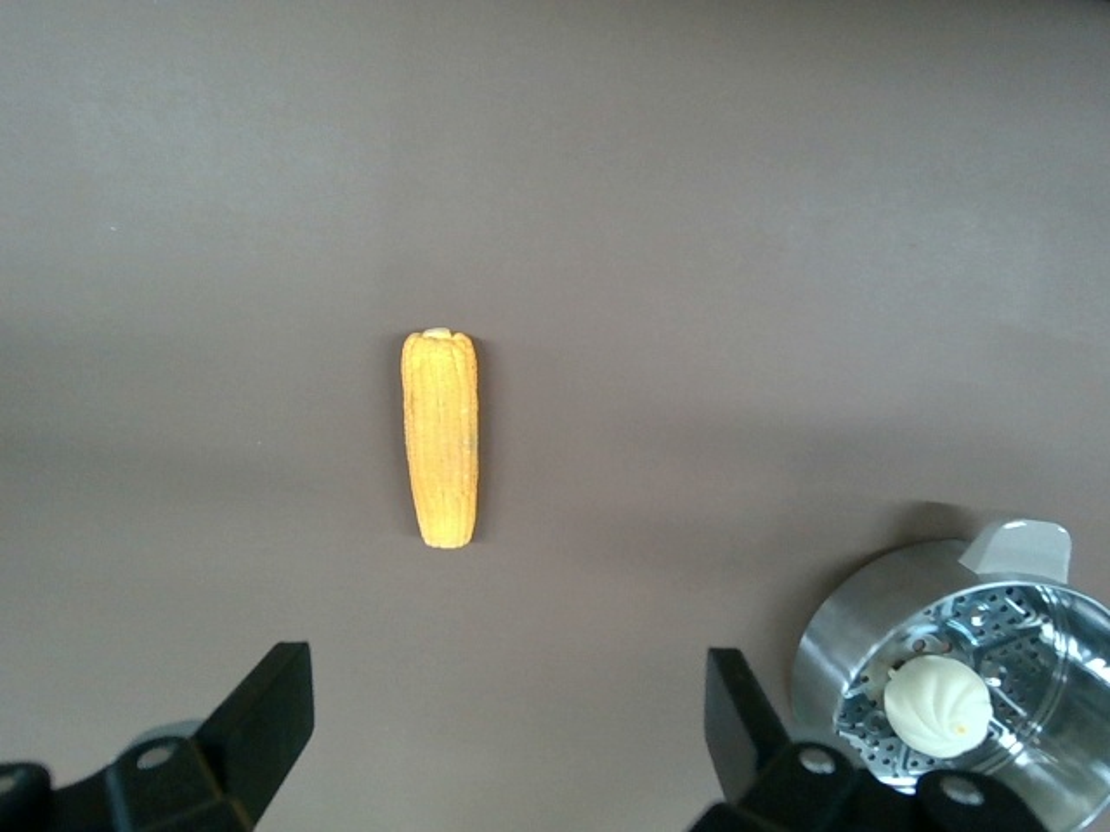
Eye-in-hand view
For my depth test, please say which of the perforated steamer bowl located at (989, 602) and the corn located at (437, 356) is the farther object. the perforated steamer bowl
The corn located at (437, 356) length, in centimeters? 15.6 centimeters
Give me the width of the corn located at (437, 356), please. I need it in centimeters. 4.8 centimeters
